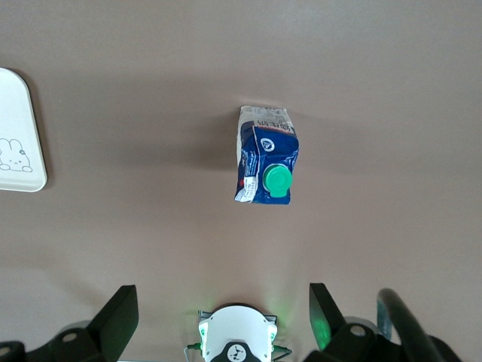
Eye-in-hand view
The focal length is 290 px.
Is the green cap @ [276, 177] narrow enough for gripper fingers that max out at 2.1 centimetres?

no

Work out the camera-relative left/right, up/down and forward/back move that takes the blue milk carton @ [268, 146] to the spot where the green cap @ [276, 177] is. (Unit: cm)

0.9 centimetres to the right, 3.5 centimetres down, 0.6 centimetres back

